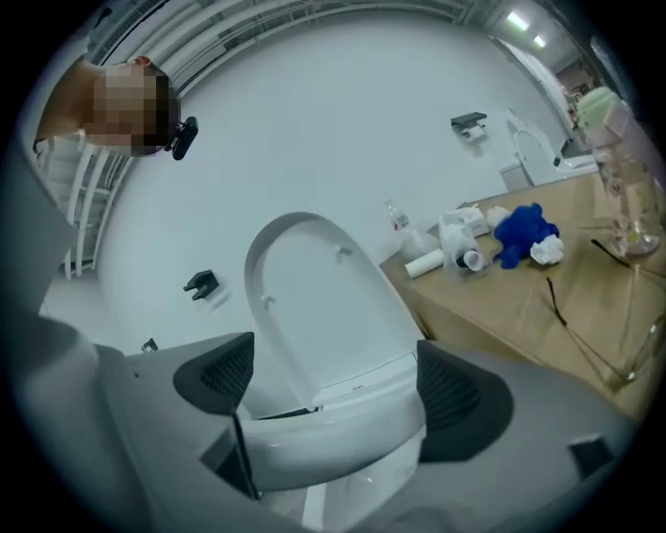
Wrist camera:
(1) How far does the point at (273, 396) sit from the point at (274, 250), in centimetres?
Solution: 96.9 centimetres
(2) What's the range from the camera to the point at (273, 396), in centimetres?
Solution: 77.6 centimetres
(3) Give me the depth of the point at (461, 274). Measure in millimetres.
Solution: 263 millimetres
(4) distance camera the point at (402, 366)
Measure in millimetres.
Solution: 330 millimetres
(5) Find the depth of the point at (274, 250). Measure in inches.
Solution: 16.7 inches
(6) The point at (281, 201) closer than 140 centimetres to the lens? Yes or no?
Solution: Yes
